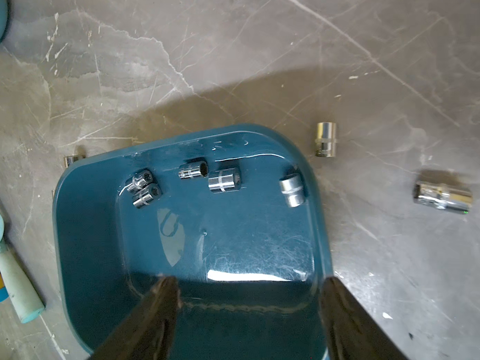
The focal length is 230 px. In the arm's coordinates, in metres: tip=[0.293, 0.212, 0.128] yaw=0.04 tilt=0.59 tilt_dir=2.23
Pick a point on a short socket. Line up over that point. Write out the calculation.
Short socket: pixel (291, 186)
Going straight down, the gripper lands at: (291, 219)
Gap right in the image ≈ 0.002 m
Gap up in the image ≈ 0.029 m
Image right, in the arm's axes = (cos(yaw), sin(yaw)) = (cos(0.04), sin(0.04)) = (0.999, 0.040)
Image up, in the arm's axes = (-sin(yaw), cos(yaw)) = (-0.040, 0.999)
Move = gap right · image right + gap up · image up = 0.002 · (0.999, 0.040) + 0.029 · (-0.040, 0.999) = (0.001, 0.029) m
Target = tip + move = (0.293, 0.212) + (0.001, 0.029) = (0.294, 0.241) m
Length of the move = √(0.001² + 0.029²) = 0.029 m
Lined up before moving (within 0.02 m)? 0.029 ≥ 0.02, so no
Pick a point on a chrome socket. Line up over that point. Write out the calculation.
Chrome socket: pixel (148, 194)
Going straight down, the gripper lands at: (291, 219)
Gap right in the image ≈ -0.144 m
Gap up in the image ≈ 0.013 m
Image right, in the arm's axes = (cos(yaw), sin(yaw)) = (cos(0.04), sin(0.04)) = (0.999, 0.040)
Image up, in the arm's axes = (-sin(yaw), cos(yaw)) = (-0.040, 0.999)
Move = gap right · image right + gap up · image up = -0.144 · (0.999, 0.040) + 0.013 · (-0.040, 0.999) = (-0.144, 0.007) m
Target = tip + move = (0.293, 0.212) + (-0.144, 0.007) = (0.149, 0.219) m
Length of the move = √((-0.144)² + 0.007²) = 0.144 m
Lined up before moving (within 0.02 m)? 0.144 ≥ 0.02, so no
